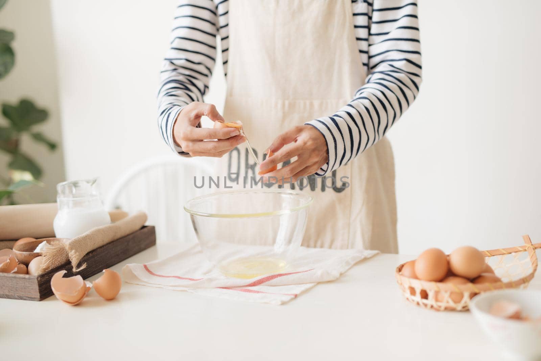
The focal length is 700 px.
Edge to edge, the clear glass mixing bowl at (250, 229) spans 7 in.
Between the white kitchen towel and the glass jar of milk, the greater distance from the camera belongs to the glass jar of milk.
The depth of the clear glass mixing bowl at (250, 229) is 44 in.
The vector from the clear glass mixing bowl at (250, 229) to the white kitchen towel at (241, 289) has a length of 4 in.
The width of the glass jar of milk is 4 in.
